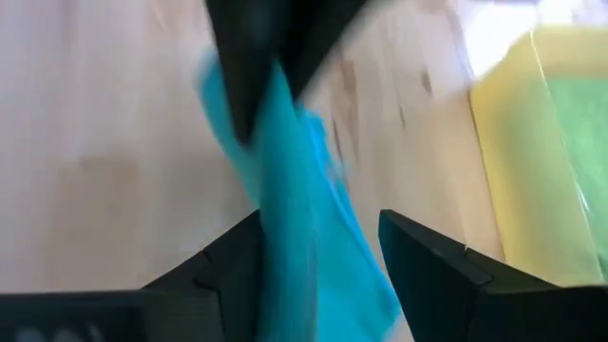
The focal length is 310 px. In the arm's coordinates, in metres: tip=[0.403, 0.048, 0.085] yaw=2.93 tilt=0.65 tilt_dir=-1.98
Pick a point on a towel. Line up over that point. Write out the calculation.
Towel: pixel (295, 180)
Spot straight below the gripper: (297, 239)
Error right in the picture ≈ -0.016 m
Error up in the picture ≈ 0.010 m
Picture right, in the arm's axes = (cos(yaw), sin(yaw)) = (cos(2.93), sin(2.93)) = (-0.978, 0.210)
Picture up, in the arm's axes = (-sin(yaw), cos(yaw)) = (-0.210, -0.978)
Move = error right · picture right + error up · picture up = -0.016 · (-0.978, 0.210) + 0.010 · (-0.210, -0.978) = (0.014, -0.013) m
Target = tip + move = (0.403, 0.048) + (0.014, -0.013) = (0.417, 0.035) m
Length of the move = √(0.014² + (-0.013)²) = 0.019 m
Lined up already (within 0.02 m)? 0.019 < 0.02, so yes
